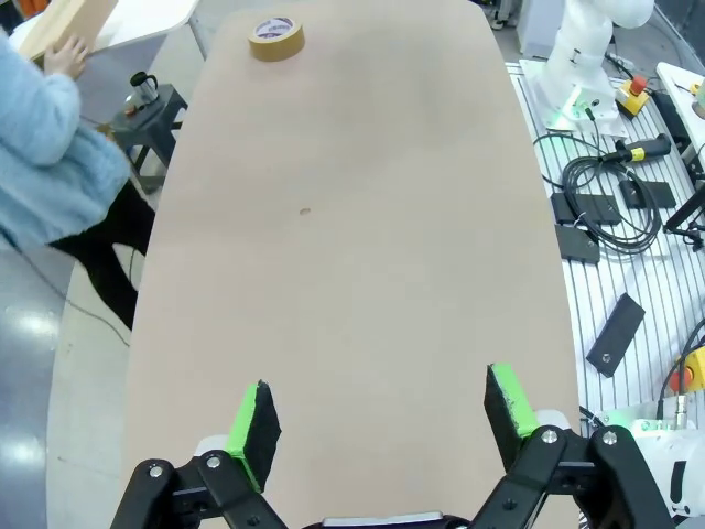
Checking: how far is the spot at column 60, row 423 from my camera right now (millimetres)?

1281 mm.

camera to the spot at column 412, row 122 distance pls
(Unit: millimetres)

604 mm.

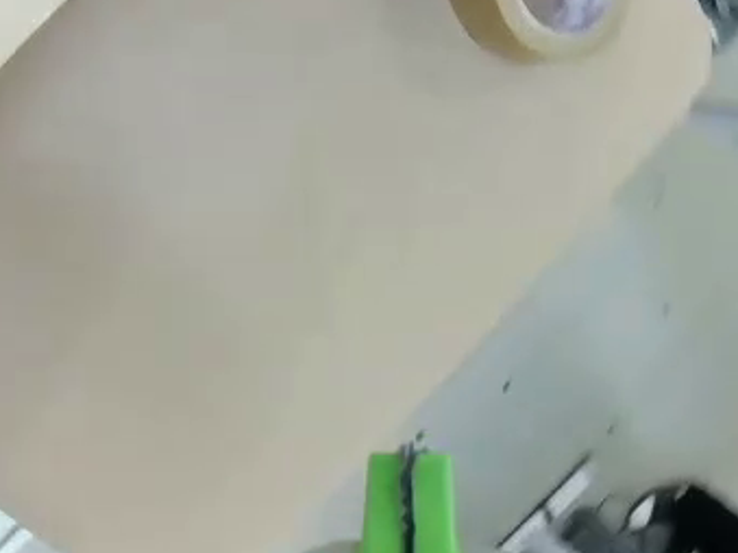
Checking: how far is the spot at column 634, row 277 from my camera right now (millimetres)?

1911 mm.

camera to the spot at column 534, row 310 distance pls
(Unit: millimetres)

1778 mm.

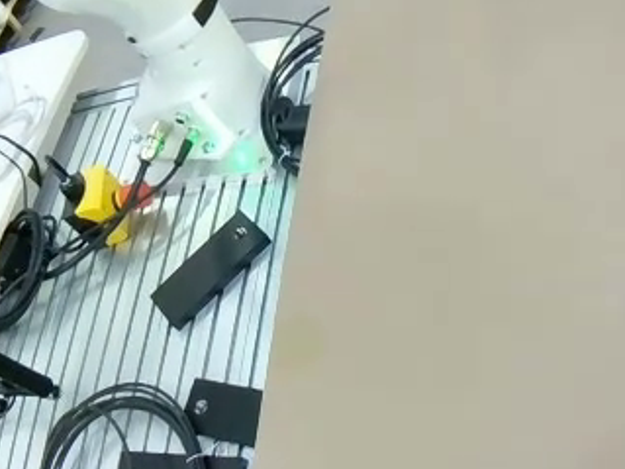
Checking: how far is the slatted metal bench seen at column 130, row 350 from my camera right now (millimetres)?

801 mm.

camera to the spot at column 584, row 240 distance pls
(Unit: millimetres)

501 mm.

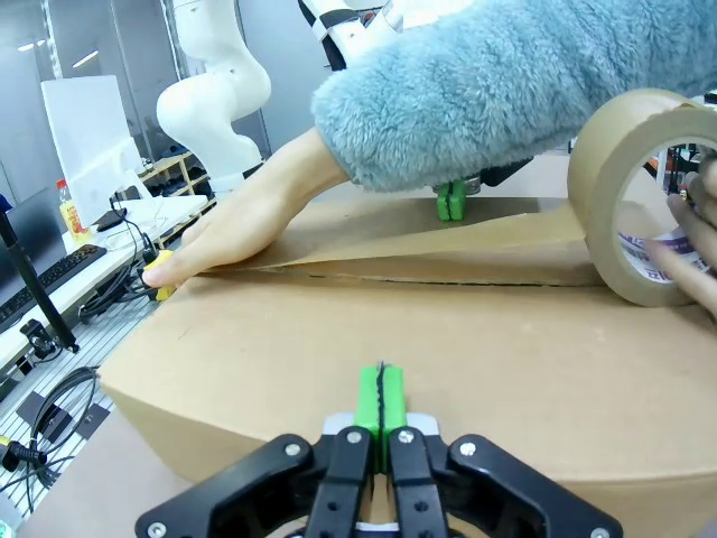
Checking: how far is the spot at column 571, row 411 from my camera right now (millimetres)?

145 mm.

camera to the spot at column 332, row 317 distance pls
(Unit: millimetres)

222 mm.

